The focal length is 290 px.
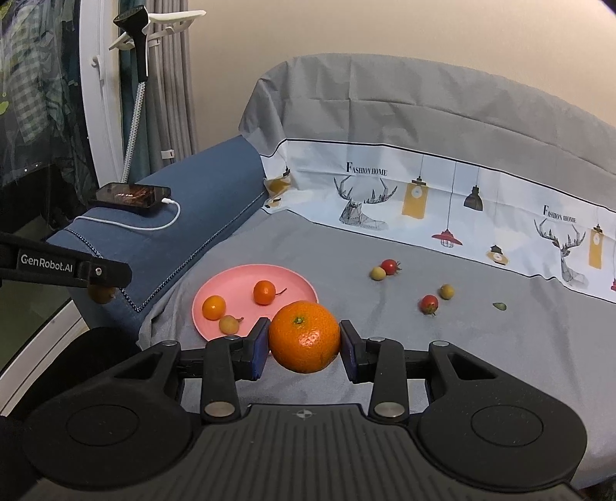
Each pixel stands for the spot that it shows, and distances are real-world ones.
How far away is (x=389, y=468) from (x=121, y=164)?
1.32 meters

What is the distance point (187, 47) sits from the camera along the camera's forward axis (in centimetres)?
87.8

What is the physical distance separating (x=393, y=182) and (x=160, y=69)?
82.3cm

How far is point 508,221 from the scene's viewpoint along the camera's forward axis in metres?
0.65

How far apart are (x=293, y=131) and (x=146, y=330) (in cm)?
63.8

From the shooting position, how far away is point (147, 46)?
608 millimetres

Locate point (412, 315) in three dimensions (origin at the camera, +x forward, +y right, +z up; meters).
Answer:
(0.458, 0.179, -0.097)

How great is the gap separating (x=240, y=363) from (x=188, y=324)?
362 millimetres

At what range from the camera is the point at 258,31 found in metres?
0.80

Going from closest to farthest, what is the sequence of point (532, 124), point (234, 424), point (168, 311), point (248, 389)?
point (234, 424) → point (248, 389) → point (168, 311) → point (532, 124)

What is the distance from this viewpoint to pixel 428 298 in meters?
0.47

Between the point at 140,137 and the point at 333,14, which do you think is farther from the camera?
the point at 140,137

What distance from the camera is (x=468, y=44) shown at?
0.58 metres

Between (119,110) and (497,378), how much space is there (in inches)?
48.49

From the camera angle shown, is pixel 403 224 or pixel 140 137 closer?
pixel 403 224

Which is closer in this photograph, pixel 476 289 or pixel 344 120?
pixel 476 289

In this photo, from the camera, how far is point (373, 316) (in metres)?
0.46

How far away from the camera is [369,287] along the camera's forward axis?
0.52m

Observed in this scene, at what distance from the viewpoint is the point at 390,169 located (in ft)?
2.40

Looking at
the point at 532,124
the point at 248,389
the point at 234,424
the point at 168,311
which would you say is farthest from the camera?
the point at 532,124

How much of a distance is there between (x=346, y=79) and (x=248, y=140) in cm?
33.4

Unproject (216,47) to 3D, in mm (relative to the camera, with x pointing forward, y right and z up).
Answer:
(876, -356, 830)

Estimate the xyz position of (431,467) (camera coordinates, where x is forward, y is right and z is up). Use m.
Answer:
(0.038, 0.022, -0.038)
